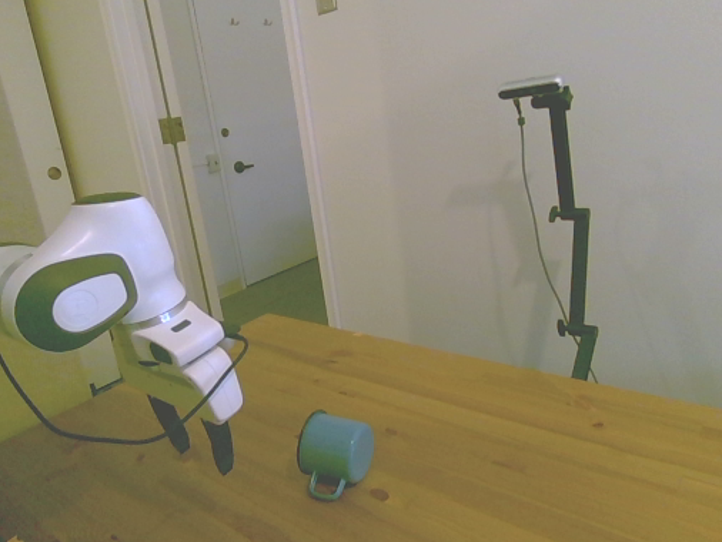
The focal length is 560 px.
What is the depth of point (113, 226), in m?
0.56
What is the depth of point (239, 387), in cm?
61.5
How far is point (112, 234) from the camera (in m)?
0.56
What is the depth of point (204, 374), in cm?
58.6
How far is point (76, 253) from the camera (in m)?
0.53
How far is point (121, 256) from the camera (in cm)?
55.5
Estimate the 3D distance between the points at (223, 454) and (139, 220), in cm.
29.3
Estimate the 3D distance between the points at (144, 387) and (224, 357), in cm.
15.2
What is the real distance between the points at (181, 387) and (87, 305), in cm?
15.5
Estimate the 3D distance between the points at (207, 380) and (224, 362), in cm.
2.7
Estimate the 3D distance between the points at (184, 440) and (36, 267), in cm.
32.5
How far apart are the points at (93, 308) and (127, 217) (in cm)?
9.8
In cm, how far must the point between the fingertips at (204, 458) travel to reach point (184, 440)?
4.2
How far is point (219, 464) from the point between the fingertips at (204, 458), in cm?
5.5
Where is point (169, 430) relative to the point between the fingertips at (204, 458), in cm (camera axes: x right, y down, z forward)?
-4.7, -3.4, 0.6
